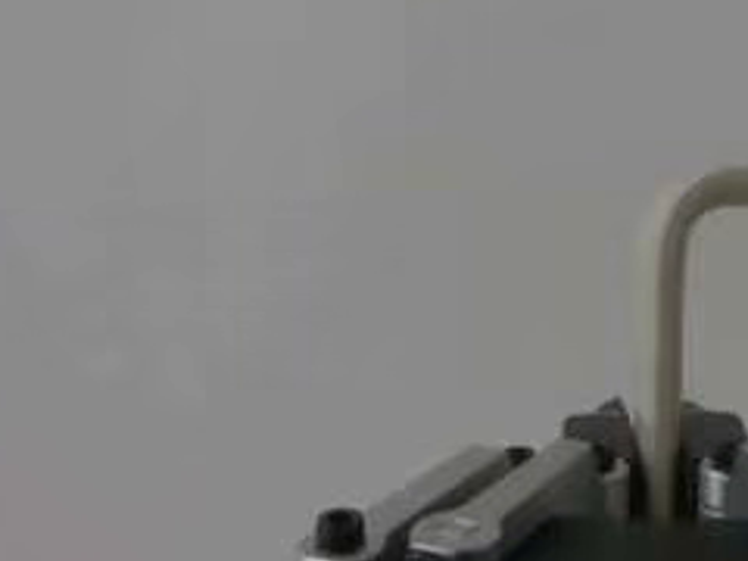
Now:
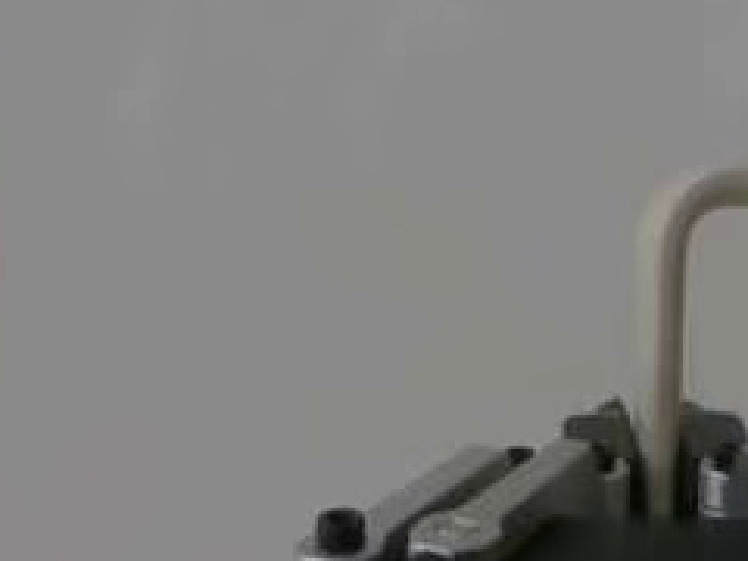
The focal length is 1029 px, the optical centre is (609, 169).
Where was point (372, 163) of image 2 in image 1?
out of view
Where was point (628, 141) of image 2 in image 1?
out of view
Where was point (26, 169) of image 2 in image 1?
out of view
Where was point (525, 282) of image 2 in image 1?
out of view
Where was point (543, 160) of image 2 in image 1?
out of view
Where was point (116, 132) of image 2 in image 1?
out of view
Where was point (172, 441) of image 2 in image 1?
out of view
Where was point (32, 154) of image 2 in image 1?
out of view
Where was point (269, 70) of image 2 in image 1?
out of view
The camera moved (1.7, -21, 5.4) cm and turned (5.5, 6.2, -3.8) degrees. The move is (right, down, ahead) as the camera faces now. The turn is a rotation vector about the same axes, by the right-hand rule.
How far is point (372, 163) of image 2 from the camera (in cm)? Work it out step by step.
In image 1: out of view, so can't triangulate
Depth ≈ 54.8 cm
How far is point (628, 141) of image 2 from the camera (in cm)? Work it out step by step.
In image 1: out of view, so can't triangulate
Depth ≈ 55.0 cm
